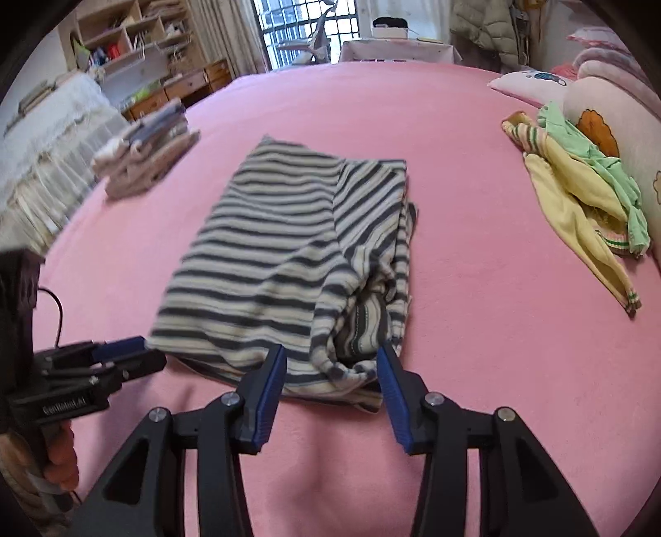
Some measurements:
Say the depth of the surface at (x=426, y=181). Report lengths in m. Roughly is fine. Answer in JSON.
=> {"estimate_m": 0.30}
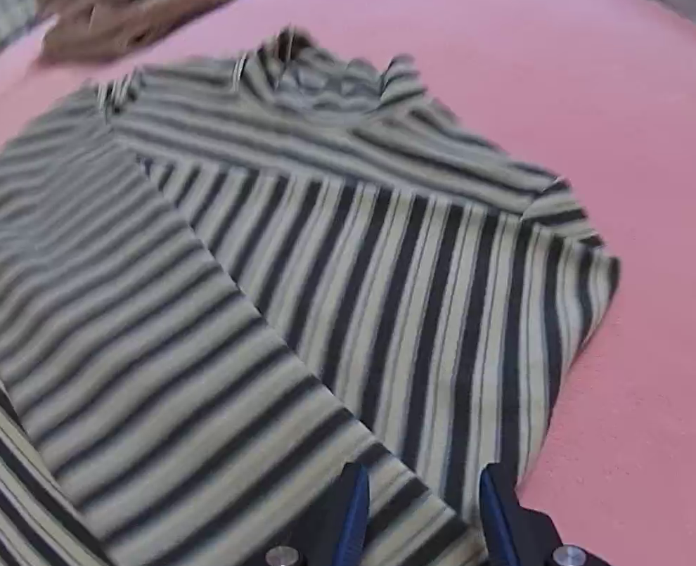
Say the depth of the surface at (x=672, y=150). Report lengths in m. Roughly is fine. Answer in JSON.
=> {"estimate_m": 0.30}
